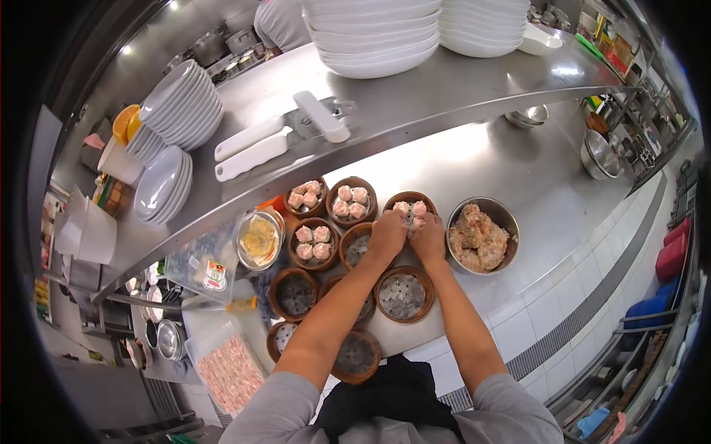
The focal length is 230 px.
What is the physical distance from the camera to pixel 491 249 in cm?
51.2

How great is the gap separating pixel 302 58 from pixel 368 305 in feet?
1.851

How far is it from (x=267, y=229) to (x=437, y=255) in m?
0.452

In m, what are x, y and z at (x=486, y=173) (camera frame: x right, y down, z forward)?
(0.422, -0.153, 0.708)

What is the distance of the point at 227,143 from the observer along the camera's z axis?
22.4 centimetres

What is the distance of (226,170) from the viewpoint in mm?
222

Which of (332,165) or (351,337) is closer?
(332,165)

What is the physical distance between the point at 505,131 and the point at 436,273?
661 mm

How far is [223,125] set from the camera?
0.281 m

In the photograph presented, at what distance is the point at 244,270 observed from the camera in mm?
632

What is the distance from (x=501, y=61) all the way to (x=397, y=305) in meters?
0.572

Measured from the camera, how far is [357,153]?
0.802 feet

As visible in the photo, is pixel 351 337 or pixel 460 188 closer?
pixel 351 337

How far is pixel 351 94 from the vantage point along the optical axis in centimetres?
25.9

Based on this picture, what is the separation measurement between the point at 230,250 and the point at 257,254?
0.096 meters

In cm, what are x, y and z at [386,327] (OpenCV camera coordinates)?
(5.7, 31.1, 59.3)

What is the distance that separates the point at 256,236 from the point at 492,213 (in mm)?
690

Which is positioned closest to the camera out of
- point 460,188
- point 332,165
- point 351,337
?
point 332,165

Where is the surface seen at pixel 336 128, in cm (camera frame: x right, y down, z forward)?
(-2.6, -7.7, 18.5)

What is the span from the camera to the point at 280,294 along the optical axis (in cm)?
63.1

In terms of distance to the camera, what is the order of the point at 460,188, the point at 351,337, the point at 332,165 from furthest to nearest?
1. the point at 460,188
2. the point at 351,337
3. the point at 332,165

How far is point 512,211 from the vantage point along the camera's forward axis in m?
0.603
